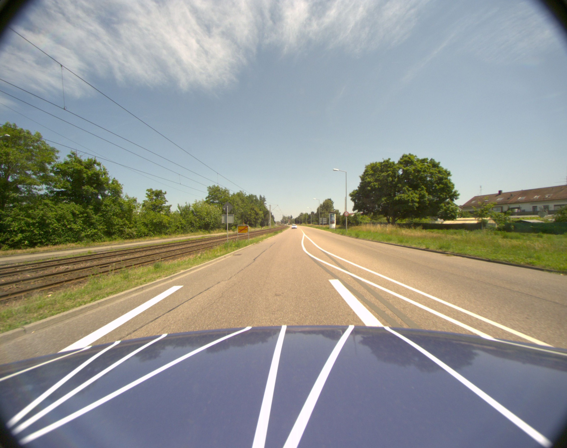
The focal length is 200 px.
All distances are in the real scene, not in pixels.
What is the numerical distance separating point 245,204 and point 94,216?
4437 cm

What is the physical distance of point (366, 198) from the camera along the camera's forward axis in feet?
131

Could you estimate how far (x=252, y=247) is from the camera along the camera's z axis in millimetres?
15785

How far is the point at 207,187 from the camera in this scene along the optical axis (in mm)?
51866

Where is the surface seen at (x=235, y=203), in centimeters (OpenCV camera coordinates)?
(-1272, -584, 5195)

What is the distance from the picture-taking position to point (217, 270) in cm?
759

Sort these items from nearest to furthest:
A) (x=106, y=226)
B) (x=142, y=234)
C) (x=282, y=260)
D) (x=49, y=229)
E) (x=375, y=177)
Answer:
(x=282, y=260), (x=49, y=229), (x=106, y=226), (x=142, y=234), (x=375, y=177)

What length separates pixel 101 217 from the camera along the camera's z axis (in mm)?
19619

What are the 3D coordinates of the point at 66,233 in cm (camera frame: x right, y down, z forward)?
(-1837, 60, 1678)

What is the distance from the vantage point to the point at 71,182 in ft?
61.1

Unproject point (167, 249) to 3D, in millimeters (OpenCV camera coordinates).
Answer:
(-8985, 1795, 15277)

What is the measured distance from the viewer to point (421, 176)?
34.1m

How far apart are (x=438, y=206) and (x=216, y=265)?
132ft

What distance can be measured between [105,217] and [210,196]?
32.4 meters

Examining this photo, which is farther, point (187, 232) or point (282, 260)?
point (187, 232)

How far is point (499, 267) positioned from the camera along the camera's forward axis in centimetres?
763

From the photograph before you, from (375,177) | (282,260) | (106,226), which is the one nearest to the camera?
(282,260)

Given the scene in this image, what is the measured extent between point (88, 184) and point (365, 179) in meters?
39.3

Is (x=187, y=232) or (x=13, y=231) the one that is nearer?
(x=13, y=231)

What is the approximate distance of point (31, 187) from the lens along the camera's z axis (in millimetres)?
14546

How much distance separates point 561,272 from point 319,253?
27.1 feet

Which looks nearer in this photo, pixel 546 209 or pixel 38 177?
pixel 38 177

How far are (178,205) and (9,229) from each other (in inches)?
799
